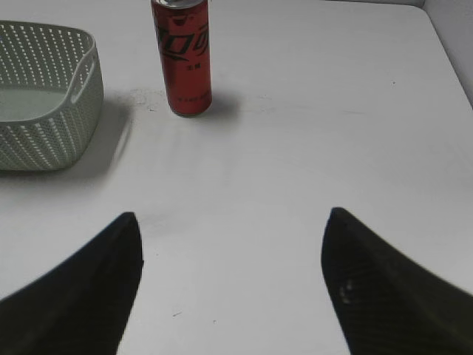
the basket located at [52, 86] depth along approach from the gripper tips (centimetres):
36
L/R offset from the gripper to the basket (centimetres; use signs: + is left):
+22
